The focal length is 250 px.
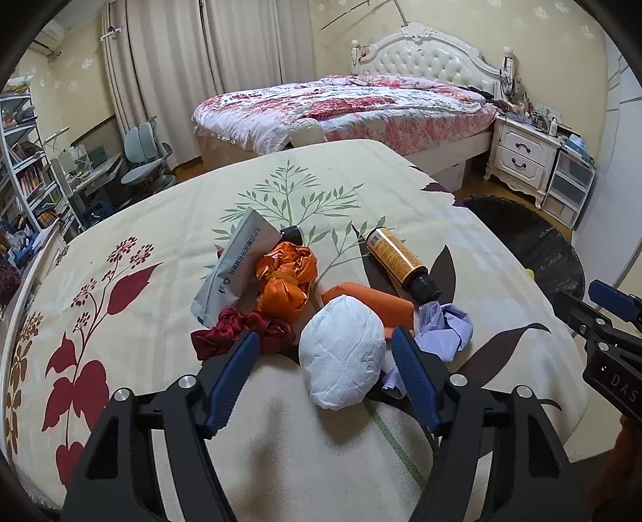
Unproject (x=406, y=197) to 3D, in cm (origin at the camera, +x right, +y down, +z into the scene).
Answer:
(9.8, -8.5, 26.8)

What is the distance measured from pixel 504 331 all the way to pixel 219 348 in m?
0.200

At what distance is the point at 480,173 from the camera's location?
1635 millimetres

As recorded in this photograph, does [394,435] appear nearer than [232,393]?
No

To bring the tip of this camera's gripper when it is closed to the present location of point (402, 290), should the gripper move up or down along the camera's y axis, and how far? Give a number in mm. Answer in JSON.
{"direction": "up", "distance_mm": 19}

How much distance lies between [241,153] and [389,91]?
35.44 inches

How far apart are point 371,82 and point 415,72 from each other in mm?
731

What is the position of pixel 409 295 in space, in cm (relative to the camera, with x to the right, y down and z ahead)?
(6.4, 1.9, 17.3)

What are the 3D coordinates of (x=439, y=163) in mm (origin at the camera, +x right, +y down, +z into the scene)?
(626, -567, 1121)

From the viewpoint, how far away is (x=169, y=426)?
48 mm

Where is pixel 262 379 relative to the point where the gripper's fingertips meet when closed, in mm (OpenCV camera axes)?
(-37, 33, 9)

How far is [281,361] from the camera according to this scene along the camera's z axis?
147 millimetres

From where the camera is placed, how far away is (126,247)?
0.873 ft

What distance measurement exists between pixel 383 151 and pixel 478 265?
0.284 m

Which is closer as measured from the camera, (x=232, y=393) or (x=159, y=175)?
(x=232, y=393)

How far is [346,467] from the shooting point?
3.89 inches

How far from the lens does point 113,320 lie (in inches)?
7.05

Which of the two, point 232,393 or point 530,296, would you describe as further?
point 530,296

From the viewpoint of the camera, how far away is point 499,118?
1.163 m

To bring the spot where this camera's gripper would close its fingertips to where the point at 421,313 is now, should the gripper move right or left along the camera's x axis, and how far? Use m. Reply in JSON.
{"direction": "right", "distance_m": 0.059}

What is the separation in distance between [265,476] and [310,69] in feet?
12.060

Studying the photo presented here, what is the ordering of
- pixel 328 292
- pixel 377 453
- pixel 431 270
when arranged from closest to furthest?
pixel 377 453, pixel 328 292, pixel 431 270

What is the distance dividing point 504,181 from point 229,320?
6.853ft

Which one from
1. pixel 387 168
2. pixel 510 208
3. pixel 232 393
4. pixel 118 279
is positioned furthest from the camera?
pixel 510 208

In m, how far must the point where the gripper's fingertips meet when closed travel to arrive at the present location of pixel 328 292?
0.030

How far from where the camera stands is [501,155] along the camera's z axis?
134.0 centimetres

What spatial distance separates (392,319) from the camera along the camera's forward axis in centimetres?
14.7
